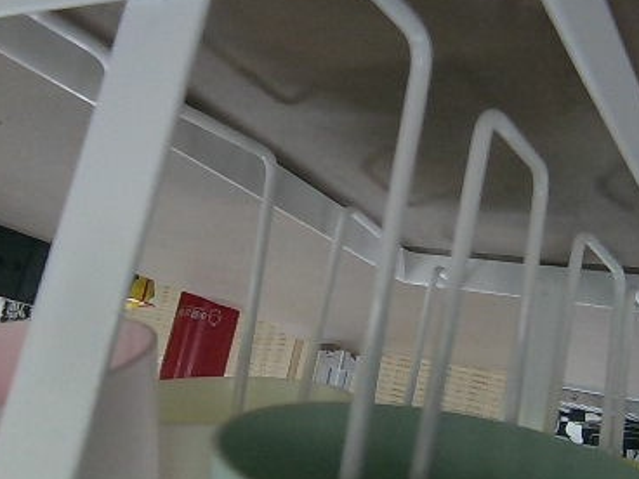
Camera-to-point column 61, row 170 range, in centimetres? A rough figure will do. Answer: 35 cm
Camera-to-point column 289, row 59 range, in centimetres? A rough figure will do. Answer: 18 cm
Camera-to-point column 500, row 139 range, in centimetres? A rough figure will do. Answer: 19 cm
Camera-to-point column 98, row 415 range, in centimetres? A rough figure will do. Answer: 15 cm
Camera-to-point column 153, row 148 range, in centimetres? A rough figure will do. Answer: 13 cm
